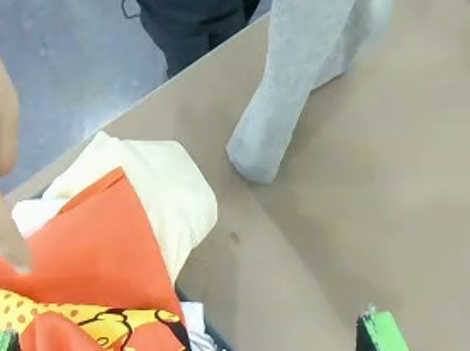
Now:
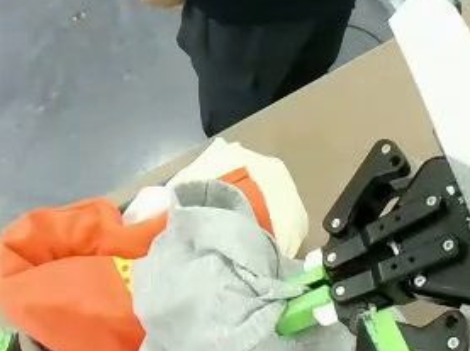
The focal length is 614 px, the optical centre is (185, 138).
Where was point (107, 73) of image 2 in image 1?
[22, 50]
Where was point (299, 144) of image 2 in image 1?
[197, 124]
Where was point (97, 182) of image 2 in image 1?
[23, 164]
